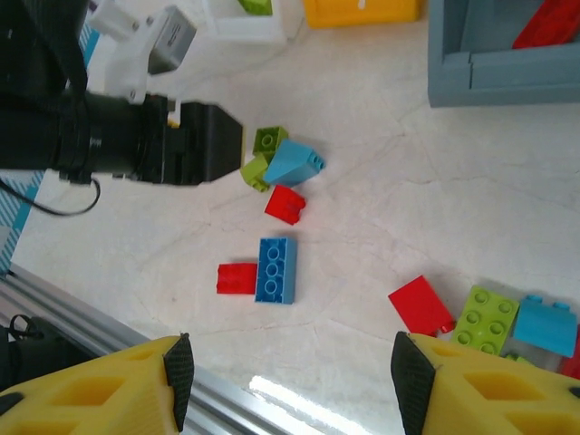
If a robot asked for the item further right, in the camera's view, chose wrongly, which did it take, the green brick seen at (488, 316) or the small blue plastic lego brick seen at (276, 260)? the small blue plastic lego brick
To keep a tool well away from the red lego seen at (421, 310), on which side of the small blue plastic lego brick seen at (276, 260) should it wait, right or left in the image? left
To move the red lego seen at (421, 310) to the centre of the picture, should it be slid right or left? left
